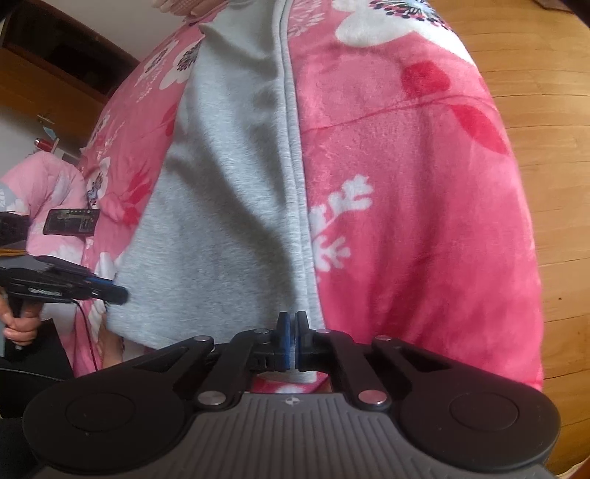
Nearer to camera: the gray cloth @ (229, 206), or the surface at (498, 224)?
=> the surface at (498, 224)
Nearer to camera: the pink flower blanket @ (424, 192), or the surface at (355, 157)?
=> the pink flower blanket @ (424, 192)
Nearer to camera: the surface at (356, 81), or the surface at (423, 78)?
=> the surface at (423, 78)
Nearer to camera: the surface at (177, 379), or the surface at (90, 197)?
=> the surface at (177, 379)
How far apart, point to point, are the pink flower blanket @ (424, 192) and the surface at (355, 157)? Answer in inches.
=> 2.4 in
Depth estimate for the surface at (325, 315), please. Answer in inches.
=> 7.4 in
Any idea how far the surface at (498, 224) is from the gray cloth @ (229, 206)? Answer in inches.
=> 8.8 in
